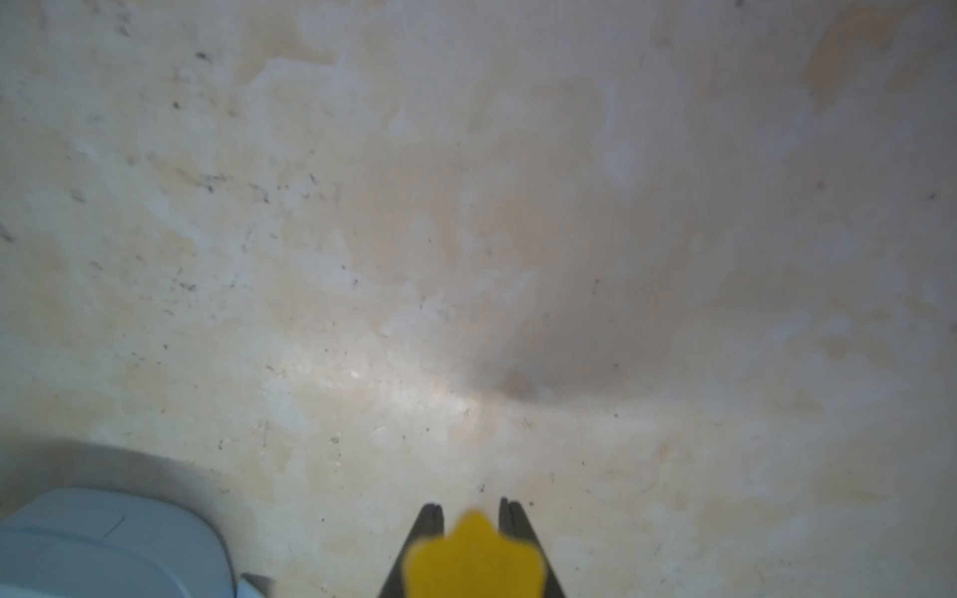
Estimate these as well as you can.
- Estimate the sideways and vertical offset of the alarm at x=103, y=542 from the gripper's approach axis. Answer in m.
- Left by 0.144 meters, down by 0.043 meters
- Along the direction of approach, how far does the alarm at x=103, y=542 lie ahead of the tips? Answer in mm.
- Around 15 millimeters
